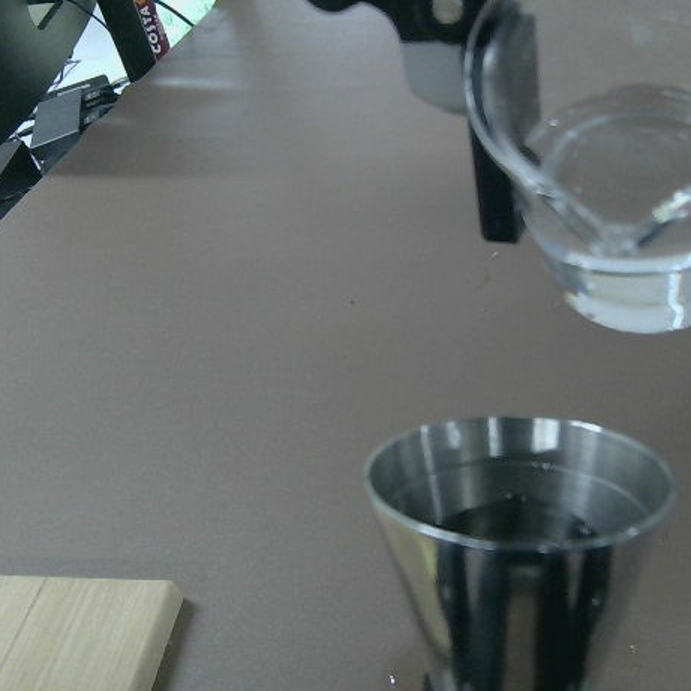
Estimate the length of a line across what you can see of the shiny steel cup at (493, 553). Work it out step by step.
Actual size ≈ 3.5 cm
Endpoints: (391, 553), (642, 553)
Size in pixels = 642 - 391 = 251 px
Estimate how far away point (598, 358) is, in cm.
43.8
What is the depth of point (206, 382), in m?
0.449
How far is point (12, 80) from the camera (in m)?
0.705
